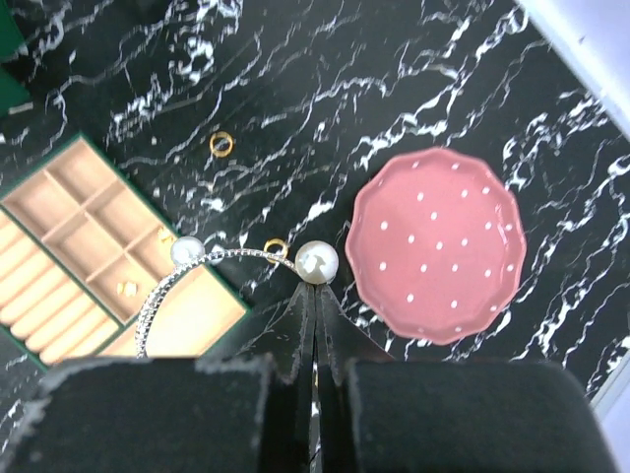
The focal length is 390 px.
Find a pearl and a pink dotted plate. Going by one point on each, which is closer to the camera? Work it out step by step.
Pearl: at (317, 260), depth ≈ 13.5 cm
Pink dotted plate: at (435, 243), depth ≈ 40.4 cm
Compare the depths: 13.5 < 40.4
Closer: pearl
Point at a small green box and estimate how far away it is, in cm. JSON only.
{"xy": [59, 202], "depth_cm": 33.6}
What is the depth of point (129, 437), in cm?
3.0
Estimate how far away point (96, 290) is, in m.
0.33
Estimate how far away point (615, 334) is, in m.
0.46
